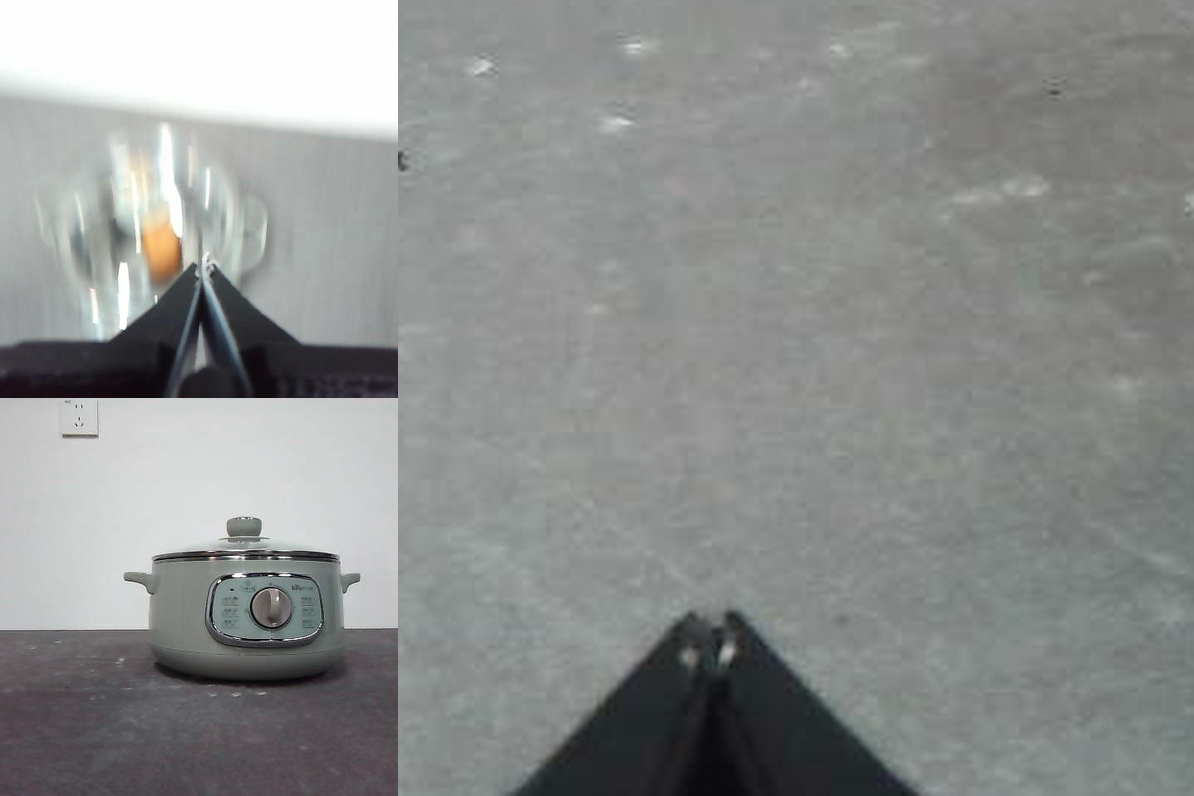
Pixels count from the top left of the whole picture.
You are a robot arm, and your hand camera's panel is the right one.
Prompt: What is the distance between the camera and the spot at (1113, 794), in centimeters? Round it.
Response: ~25 cm

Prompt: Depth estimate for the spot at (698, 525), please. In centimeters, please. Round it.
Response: ~30 cm

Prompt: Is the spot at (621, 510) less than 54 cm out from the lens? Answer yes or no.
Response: yes

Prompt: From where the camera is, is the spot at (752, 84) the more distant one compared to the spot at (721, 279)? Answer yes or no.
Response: yes

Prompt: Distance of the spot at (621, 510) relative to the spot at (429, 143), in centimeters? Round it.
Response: ~22 cm

